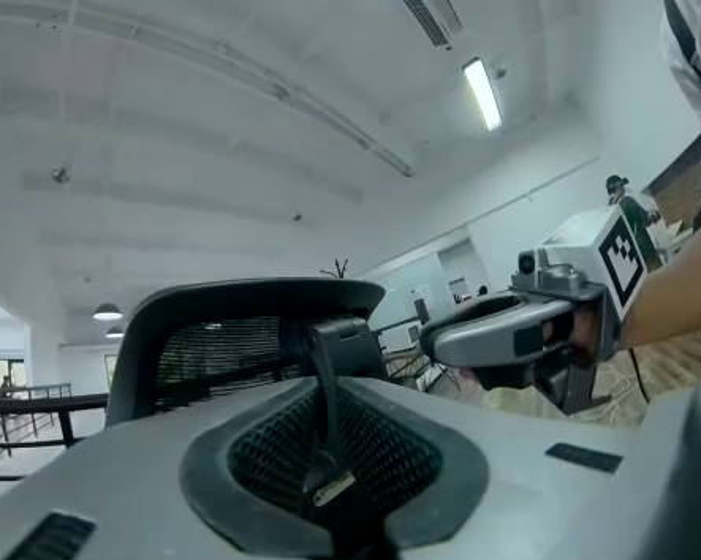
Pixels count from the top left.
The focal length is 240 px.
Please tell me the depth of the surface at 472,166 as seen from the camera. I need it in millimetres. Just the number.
4347
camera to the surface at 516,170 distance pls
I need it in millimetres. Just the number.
3914
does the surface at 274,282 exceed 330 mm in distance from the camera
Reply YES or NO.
NO
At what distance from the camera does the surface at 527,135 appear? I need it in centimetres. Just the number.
364.5
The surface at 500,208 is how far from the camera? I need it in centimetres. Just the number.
423.3
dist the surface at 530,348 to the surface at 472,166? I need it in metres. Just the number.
5.391
